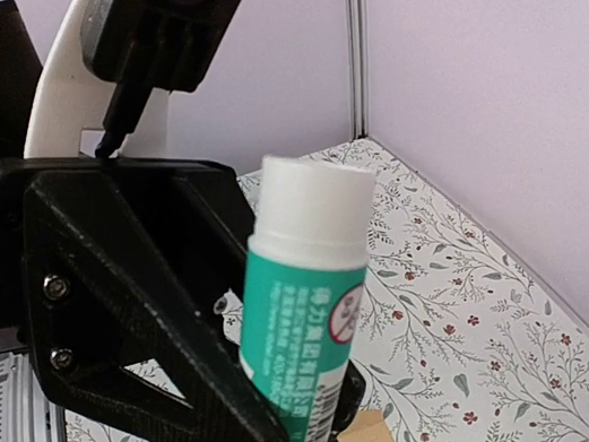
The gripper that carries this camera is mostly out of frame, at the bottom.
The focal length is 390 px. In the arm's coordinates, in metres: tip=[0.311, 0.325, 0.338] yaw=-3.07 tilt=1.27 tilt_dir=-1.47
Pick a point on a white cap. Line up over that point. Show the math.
White cap: at (315, 204)
Going straight down, the gripper lands at: (273, 441)
Gap right in the picture ≈ 0.014 m
Gap up in the picture ≈ 0.009 m
Picture right, in the arm's axes = (cos(yaw), sin(yaw)) = (cos(-3.07), sin(-3.07)) = (-0.997, -0.072)
Picture up, in the arm's axes = (-sin(yaw), cos(yaw)) = (0.072, -0.997)
Move = gap right × picture right + gap up × picture up = 0.014 × (-0.997, -0.072) + 0.009 × (0.072, -0.997) = (-0.013, -0.010) m
New position = tip + move = (0.311, 0.325) + (-0.013, -0.010) = (0.298, 0.315) m
Distance to move = √((-0.013)² + (-0.010)²) = 0.016 m
Lined up before moving (within 0.02 m)? 0.016 < 0.02, so yes
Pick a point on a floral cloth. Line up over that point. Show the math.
Floral cloth: at (499, 396)
Going straight down, the gripper lands at: (273, 441)
Gap right in the picture ≈ 0.238 m
Gap up in the picture ≈ 0.122 m
Picture right, in the arm's axes = (cos(yaw), sin(yaw)) = (cos(-3.07), sin(-3.07)) = (-0.997, -0.072)
Picture up, in the arm's axes = (-sin(yaw), cos(yaw)) = (0.072, -0.997)
Move = gap right × picture right + gap up × picture up = 0.238 × (-0.997, -0.072) + 0.122 × (0.072, -0.997) = (-0.229, -0.139) m
New position = tip + move = (0.311, 0.325) + (-0.229, -0.139) = (0.082, 0.186) m
Distance to move = √((-0.229)² + (-0.139)²) = 0.268 m
Lined up before moving (within 0.02 m)? 0.268 ≥ 0.02, so no
